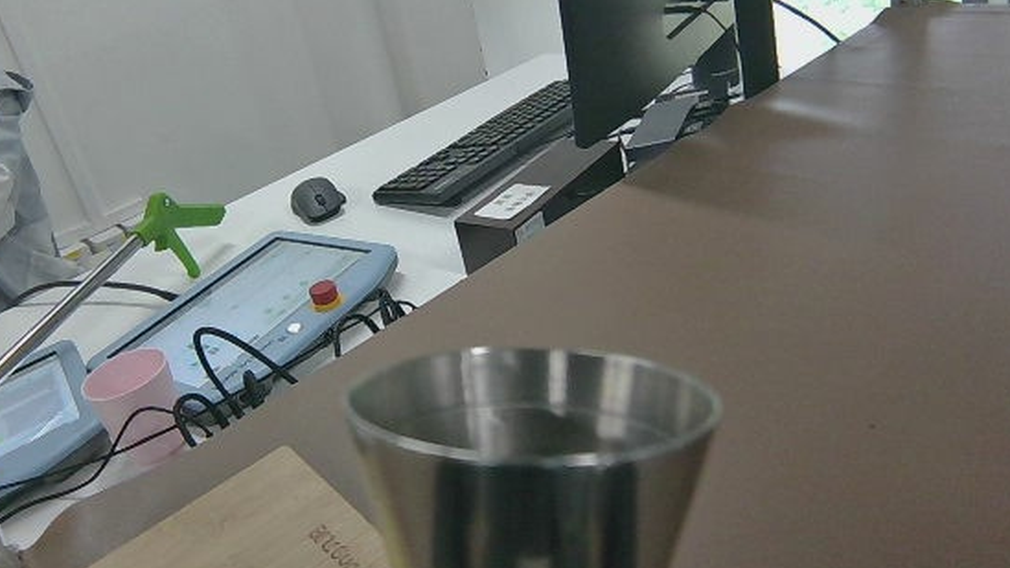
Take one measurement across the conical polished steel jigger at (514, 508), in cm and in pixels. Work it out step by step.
Physical span ≈ 3.7 cm
Opposite edges: (378, 508), (688, 508)
Span in the image = 688 − 378 = 310 px
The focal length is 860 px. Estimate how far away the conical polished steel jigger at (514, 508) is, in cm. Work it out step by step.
Depth = focal length × physical span ÷ span in the image = 860 × 3.7 ÷ 310 = 10.3 cm
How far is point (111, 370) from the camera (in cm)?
77.9
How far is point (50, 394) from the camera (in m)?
0.851
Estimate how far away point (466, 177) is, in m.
1.127
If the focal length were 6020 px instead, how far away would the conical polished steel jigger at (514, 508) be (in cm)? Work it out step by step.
Depth = focal length × physical span ÷ span in the image = 6020 × 3.7 ÷ 310 = 71.9 cm
